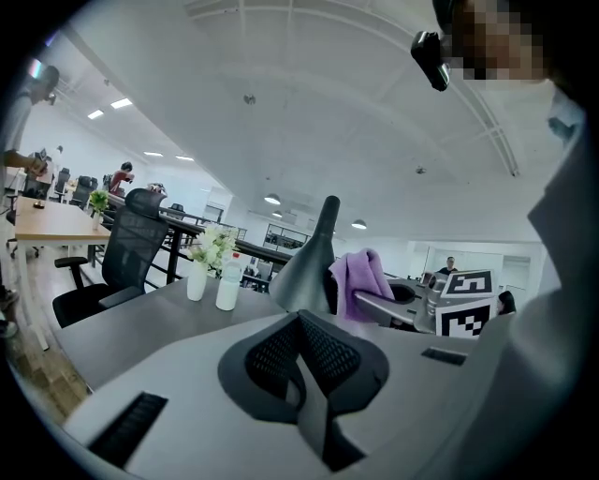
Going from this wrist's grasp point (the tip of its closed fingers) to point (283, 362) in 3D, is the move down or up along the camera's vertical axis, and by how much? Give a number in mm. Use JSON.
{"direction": "down", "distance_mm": 31}

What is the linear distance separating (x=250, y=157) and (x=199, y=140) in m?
1.61

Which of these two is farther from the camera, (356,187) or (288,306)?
(356,187)

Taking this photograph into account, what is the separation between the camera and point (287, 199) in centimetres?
565.3

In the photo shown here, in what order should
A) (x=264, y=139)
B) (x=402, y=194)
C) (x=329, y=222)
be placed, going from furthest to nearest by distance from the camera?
(x=402, y=194)
(x=264, y=139)
(x=329, y=222)

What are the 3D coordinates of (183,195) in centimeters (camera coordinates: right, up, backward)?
(-395.8, 152.8, -395.9)

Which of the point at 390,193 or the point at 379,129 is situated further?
the point at 390,193

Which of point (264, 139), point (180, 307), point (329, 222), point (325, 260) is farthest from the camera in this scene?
point (264, 139)

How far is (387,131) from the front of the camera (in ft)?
6.35

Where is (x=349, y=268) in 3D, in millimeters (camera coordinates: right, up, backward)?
(76, -43, -204)

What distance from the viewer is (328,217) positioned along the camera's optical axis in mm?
328

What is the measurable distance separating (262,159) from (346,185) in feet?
8.13

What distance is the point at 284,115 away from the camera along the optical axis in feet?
7.09

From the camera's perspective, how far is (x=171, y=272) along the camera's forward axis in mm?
851

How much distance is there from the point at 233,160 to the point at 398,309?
13.583ft

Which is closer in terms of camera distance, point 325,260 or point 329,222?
point 325,260

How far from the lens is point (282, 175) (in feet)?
13.62

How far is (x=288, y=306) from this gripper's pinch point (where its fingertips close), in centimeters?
11.6

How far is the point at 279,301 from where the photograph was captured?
216 mm

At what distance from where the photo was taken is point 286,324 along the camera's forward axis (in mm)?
93

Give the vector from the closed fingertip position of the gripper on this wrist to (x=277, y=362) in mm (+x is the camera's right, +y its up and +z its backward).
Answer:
(-22, -26, 35)

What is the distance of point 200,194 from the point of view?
4.28m

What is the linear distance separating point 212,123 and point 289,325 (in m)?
3.27

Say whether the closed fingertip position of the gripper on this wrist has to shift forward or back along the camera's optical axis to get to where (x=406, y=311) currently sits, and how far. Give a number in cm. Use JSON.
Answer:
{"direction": "forward", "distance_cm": 3.2}

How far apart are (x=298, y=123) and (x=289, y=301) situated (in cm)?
314.9

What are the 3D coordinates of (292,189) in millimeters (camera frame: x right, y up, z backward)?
(-234, 1774, -4843)

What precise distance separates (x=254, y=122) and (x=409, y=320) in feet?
11.59
